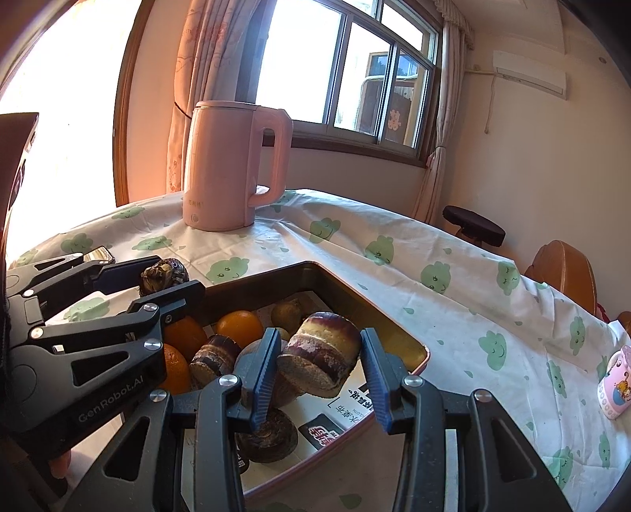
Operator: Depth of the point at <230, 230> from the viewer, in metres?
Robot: The camera is 0.383 m from the point at <230, 230>.
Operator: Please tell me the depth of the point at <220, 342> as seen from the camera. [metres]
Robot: Estimated at 0.152 m.
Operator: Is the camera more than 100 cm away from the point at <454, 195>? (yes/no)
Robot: Yes
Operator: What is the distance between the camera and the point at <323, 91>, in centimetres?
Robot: Somewhere near 116.5 cm.
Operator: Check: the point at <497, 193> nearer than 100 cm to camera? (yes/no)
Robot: No
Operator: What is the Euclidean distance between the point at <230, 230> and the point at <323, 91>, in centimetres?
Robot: My estimate is 129.1 cm.
